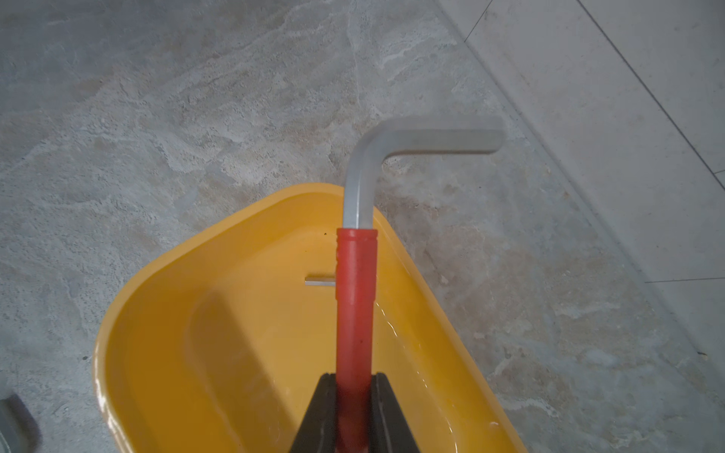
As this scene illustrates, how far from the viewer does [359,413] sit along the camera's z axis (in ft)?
0.273

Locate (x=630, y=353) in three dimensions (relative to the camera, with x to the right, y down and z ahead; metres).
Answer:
(0.280, 0.109, 0.256)

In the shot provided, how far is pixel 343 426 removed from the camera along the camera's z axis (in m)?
0.082

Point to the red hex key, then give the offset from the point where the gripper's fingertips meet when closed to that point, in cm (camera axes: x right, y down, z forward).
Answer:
(355,293), offset (0.0, -3.3, -1.0)

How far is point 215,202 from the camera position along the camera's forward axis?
213mm

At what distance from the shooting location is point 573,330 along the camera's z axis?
24.9 centimetres

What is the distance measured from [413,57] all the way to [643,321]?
357 mm

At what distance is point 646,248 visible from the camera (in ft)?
0.866

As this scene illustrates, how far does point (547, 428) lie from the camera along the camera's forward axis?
0.226 metres

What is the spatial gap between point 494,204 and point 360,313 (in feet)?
0.762

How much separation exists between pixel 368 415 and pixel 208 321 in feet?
0.521

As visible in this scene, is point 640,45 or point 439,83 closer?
point 640,45

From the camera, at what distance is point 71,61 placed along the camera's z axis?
215 mm

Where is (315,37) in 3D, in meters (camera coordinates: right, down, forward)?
(-0.039, -0.192, 0.262)

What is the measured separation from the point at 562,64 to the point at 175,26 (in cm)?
35.5

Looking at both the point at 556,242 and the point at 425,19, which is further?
the point at 425,19

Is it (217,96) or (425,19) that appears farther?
(425,19)

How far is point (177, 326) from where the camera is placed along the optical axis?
0.181 m
